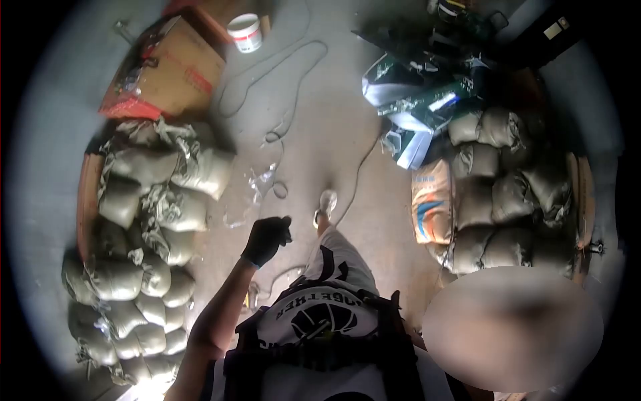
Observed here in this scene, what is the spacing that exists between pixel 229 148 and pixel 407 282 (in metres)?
1.714

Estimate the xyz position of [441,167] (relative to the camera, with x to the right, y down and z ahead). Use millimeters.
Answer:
(827, -236, 1172)

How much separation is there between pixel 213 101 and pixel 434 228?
193.3 centimetres

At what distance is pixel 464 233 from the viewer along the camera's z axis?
1.102 meters

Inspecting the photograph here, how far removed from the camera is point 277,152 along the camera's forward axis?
57.06 inches

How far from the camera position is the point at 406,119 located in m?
1.291

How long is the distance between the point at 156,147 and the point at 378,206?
1.638m

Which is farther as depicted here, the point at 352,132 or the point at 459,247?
the point at 352,132

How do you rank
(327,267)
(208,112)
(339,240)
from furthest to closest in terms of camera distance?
(208,112) → (339,240) → (327,267)

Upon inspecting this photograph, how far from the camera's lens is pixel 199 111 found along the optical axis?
1282mm

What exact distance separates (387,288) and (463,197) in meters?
0.848

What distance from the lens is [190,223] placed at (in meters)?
1.288

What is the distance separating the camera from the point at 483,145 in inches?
41.30

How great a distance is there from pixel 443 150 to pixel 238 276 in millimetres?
1414

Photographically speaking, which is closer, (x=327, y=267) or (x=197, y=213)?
(x=327, y=267)

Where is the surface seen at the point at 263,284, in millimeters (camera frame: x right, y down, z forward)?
(-395, 603, 1387)

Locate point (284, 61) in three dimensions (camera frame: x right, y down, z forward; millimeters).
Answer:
(-289, -1250, 1480)

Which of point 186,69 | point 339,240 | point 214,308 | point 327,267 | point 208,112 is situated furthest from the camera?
point 208,112

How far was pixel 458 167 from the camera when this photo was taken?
1156 millimetres

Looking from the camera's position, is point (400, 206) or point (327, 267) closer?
point (327, 267)

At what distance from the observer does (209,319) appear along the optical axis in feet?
1.171

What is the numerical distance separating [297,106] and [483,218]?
1558mm

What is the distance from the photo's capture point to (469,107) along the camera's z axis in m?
1.028
